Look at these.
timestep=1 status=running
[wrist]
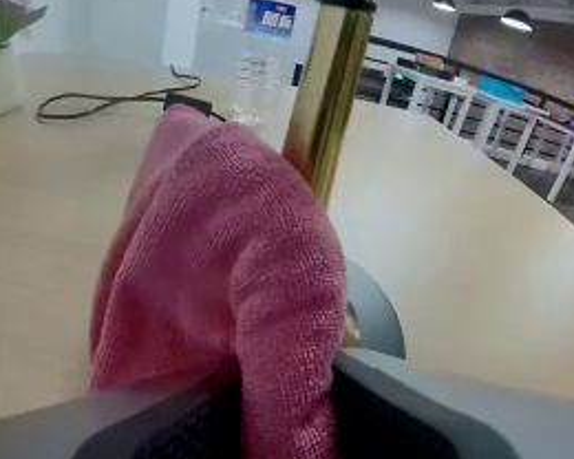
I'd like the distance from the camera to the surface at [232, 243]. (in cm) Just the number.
10.3
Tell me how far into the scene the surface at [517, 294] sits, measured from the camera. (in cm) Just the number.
23.5
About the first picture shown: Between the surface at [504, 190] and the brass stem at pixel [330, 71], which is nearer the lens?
brass stem at pixel [330, 71]
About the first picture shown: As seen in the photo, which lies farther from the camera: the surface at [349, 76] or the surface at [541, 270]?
surface at [541, 270]
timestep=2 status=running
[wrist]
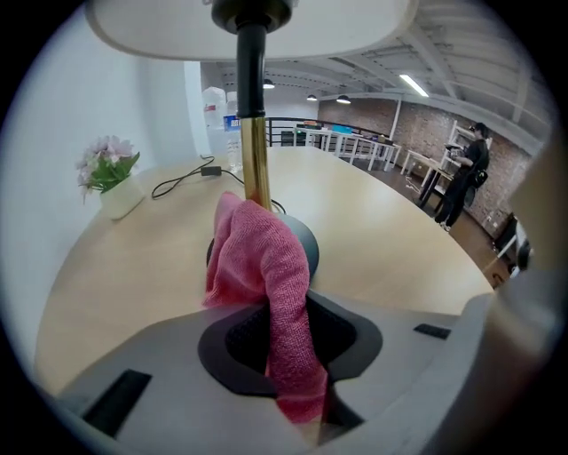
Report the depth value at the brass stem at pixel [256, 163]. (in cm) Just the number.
9.2
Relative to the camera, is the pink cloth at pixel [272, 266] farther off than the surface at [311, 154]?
no
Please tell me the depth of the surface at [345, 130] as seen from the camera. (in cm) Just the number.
276.5
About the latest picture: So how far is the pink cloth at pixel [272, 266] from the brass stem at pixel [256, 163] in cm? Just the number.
7.5
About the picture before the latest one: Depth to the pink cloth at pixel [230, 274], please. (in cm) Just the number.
10.4
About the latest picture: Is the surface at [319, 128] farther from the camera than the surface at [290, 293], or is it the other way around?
surface at [319, 128]
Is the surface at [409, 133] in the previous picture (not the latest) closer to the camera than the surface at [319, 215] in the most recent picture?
no
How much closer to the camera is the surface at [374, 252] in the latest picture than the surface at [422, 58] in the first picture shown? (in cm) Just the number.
258.8
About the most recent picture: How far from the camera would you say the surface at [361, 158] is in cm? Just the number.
392.1
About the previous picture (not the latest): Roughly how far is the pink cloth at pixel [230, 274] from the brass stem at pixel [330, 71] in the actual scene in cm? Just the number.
6.9
